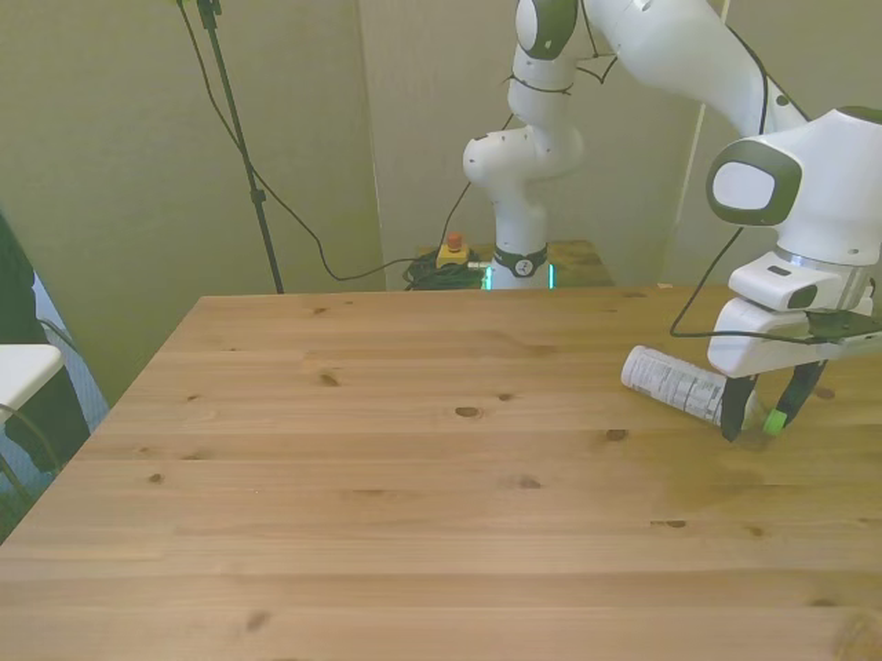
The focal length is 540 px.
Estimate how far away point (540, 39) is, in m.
0.749
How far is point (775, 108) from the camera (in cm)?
63.0
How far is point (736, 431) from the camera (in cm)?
60.3
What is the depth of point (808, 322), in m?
0.554
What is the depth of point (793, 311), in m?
0.518
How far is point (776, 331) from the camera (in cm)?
54.1
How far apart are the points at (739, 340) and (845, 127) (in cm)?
20.8
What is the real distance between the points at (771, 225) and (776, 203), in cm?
2.6
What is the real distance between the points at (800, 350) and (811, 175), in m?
0.180
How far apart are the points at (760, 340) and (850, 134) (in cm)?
19.8
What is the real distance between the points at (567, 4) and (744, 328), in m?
0.490
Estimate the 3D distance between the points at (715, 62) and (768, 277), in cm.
28.8
